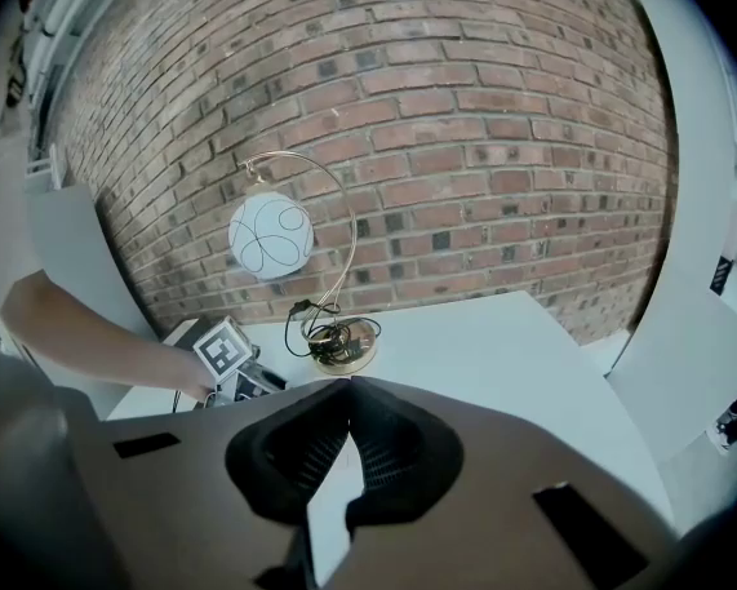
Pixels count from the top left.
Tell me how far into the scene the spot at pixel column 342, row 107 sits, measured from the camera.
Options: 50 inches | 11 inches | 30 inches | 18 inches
11 inches
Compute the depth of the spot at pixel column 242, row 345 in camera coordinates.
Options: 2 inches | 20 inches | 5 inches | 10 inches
10 inches
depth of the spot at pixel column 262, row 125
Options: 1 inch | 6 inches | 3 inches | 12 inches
12 inches
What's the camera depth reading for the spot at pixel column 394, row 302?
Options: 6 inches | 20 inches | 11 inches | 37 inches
20 inches
